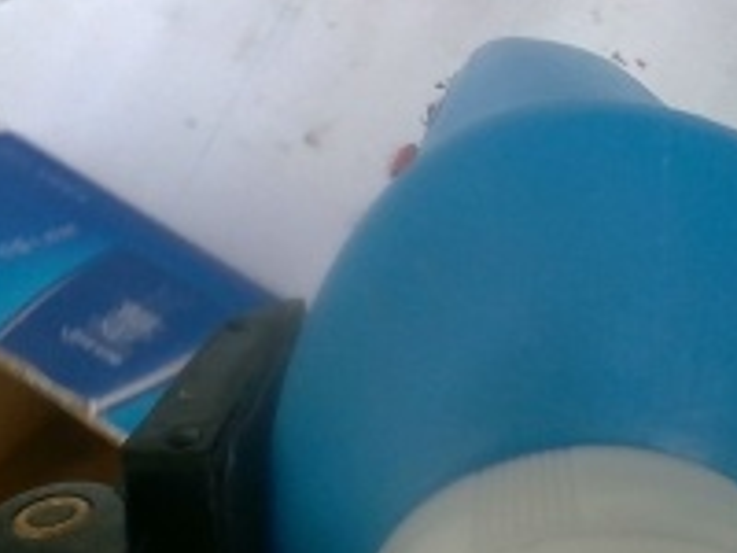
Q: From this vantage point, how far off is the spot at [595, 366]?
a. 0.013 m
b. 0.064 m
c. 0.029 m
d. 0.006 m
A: b
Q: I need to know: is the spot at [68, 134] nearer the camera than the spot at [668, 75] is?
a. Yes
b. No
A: b
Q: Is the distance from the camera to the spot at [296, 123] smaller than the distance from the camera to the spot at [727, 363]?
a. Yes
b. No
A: b
